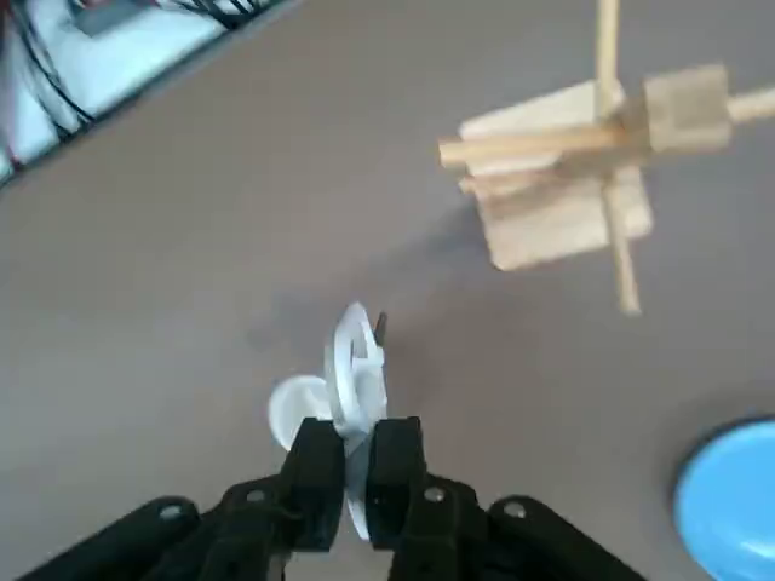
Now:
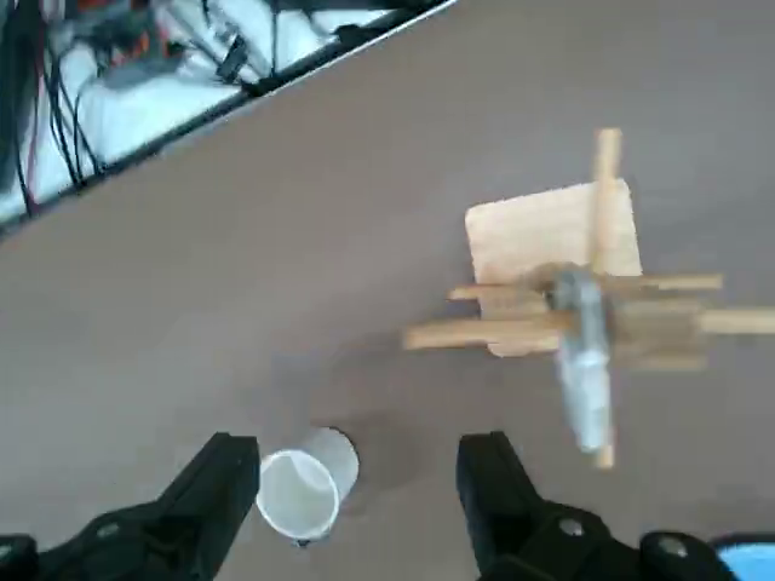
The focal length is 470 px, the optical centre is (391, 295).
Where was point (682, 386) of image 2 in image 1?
[685, 282]
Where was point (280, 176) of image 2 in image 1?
[271, 108]
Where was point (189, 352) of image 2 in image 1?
[192, 298]
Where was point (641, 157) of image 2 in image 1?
[633, 55]
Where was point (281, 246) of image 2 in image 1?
[277, 180]
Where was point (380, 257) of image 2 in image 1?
[378, 181]
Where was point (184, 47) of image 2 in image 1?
out of view
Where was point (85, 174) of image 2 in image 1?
[70, 127]
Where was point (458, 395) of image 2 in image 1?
[465, 313]
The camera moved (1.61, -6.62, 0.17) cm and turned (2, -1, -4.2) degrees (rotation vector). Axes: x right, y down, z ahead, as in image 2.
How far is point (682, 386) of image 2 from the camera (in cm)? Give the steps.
Same point in image 1: (685, 282)
Lens distortion: small
With the camera's turn undone = (685, 282) rotated by (-2, 1, 4.2) degrees = (696, 320)
Shift in y = 320 - 386 = -66 px
Pixels from centre = 320 - 295 = 25 px
Depth = (focal length * move down - pixels from centre * move ahead) / shift = (470 * (-6.62) - 25 * 0.17) / (-66) = (-3111.4 - 4.25) / (-66) = -3115.65 / (-66) = 47.2 cm
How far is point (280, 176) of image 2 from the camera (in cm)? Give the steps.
Same point in image 1: (271, 108)
Lens distortion: small
With the camera's turn undone = (271, 108) rotated by (-2, 1, 4.2) degrees = (294, 120)
Shift in y = 120 - 176 = -56 px
Pixels from centre = 120 - 295 = -175 px
Depth = (focal length * move down - pixels from centre * move ahead) / shift = (470 * (-6.62) - (-175) * 0.17) / (-56) = (-3111.4 - (-29.75)) / (-56) = -3081.65 / (-56) = 55.0 cm
